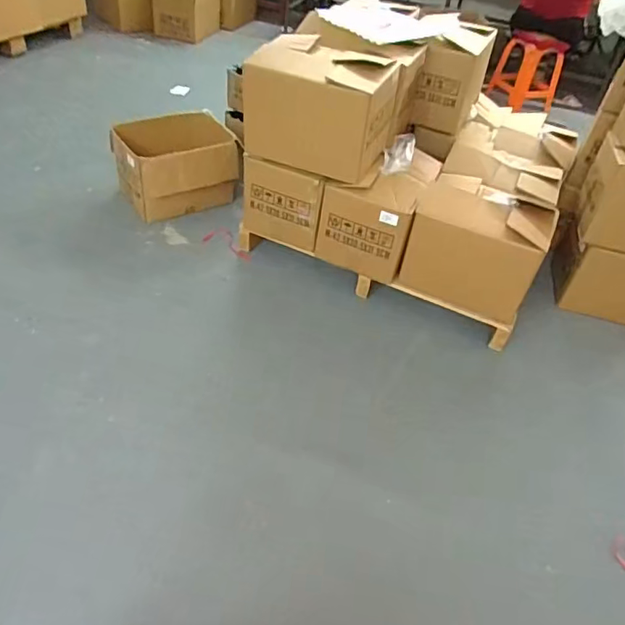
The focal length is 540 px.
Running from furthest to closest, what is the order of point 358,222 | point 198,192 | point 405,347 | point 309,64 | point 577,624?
point 198,192 → point 405,347 → point 358,222 → point 309,64 → point 577,624

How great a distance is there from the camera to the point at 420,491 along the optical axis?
6.733 ft

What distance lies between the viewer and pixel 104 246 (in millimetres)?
2109

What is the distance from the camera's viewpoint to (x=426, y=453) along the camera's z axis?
2075mm

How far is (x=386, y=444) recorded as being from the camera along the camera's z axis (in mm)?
2093

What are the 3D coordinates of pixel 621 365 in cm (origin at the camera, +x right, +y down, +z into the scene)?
(121.3, 21.0, 211.9)

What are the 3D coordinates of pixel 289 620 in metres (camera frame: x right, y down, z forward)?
(-0.081, 1.093, 1.913)

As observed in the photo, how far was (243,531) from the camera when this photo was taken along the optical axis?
1992mm

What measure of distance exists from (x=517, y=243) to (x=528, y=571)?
1028mm

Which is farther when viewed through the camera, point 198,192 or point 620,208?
point 198,192

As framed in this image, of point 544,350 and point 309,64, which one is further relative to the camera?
point 544,350

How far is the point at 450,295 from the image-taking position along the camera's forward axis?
197.2 centimetres

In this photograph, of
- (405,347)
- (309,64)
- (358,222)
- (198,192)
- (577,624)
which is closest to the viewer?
(577,624)

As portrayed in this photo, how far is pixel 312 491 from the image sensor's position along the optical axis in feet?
6.790

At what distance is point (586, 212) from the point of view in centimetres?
206.7

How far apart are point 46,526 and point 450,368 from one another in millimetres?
1494

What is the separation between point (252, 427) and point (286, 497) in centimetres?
29.5

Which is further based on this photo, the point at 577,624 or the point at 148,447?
the point at 148,447

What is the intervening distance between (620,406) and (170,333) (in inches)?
67.16

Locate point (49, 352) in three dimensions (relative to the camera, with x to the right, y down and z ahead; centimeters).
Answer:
(-86.8, 13.1, 178.0)

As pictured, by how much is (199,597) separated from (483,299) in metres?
1.444

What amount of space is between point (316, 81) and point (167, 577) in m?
1.699

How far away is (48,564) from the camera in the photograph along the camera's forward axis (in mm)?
1621
